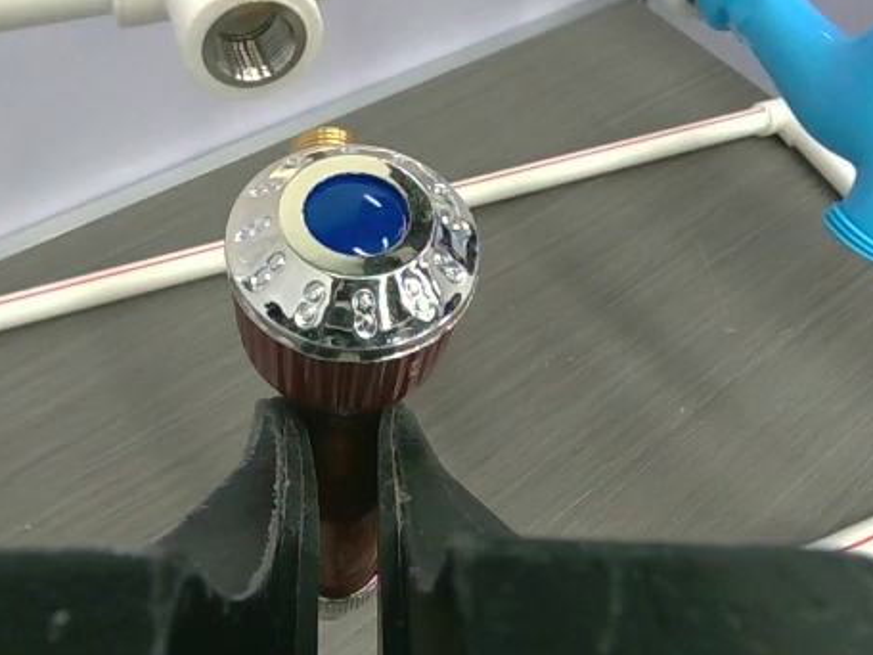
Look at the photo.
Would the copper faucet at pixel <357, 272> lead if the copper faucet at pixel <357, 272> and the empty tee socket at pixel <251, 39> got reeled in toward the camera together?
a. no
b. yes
b. yes
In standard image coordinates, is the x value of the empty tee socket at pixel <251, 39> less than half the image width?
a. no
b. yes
b. yes
